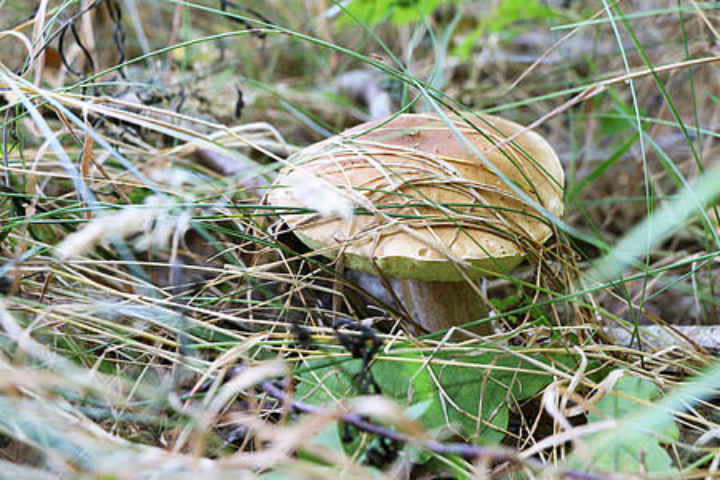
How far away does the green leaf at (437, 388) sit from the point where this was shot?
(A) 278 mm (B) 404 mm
A
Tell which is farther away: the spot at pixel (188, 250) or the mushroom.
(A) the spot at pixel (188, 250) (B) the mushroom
A
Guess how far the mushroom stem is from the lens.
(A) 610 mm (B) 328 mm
B
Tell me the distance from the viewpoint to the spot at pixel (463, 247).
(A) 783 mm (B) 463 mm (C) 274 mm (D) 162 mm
C
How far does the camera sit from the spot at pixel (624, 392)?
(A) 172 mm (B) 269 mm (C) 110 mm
B
